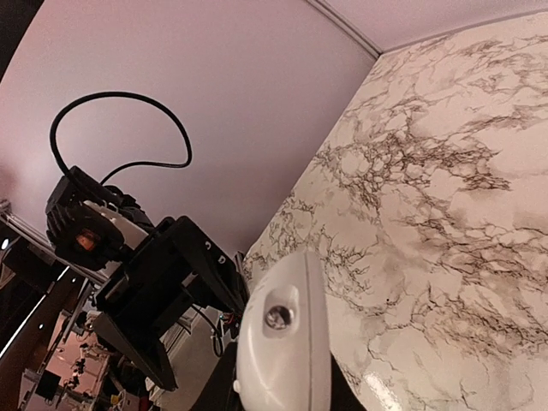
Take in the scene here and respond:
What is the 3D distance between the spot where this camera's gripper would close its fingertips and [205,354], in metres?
0.661

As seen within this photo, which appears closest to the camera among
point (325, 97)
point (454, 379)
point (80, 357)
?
point (454, 379)

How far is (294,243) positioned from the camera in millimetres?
594

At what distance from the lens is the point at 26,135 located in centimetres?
63.5

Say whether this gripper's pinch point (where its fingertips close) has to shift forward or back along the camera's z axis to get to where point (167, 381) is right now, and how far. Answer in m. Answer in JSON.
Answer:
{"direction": "forward", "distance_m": 0.075}

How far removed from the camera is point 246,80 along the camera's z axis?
2.440 feet

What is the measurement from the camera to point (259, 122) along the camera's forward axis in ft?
2.548

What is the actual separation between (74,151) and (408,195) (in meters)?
0.798

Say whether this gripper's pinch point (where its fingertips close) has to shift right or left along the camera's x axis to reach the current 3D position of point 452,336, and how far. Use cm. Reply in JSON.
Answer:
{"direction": "right", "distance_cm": 16.9}

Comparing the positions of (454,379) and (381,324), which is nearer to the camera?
(454,379)

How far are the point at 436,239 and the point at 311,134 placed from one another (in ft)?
1.874

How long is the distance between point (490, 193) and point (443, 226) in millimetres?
68

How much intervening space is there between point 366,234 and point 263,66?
1.818 feet

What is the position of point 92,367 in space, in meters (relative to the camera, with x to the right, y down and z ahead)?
(-2.275, 2.131, 2.956)

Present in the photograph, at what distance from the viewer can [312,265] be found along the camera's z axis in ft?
0.222

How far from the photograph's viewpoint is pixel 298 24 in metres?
0.735

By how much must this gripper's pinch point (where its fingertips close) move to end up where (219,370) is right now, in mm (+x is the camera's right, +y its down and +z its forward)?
(-16, -4, -21)

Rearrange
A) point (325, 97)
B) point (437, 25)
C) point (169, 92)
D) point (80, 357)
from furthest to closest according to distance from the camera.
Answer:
point (80, 357)
point (325, 97)
point (169, 92)
point (437, 25)

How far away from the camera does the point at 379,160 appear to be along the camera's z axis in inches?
19.01

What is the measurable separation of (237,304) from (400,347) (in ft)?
0.639

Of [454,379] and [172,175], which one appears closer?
[454,379]

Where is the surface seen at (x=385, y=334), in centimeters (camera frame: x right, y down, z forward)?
(13.1, 14.4, 28.6)

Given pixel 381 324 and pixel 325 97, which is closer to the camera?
pixel 381 324

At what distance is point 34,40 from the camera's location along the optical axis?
0.568 metres

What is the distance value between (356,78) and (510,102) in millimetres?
590

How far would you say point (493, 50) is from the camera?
0.327 metres

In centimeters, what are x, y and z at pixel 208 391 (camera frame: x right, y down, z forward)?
(-1.5, 4.8, 6.4)
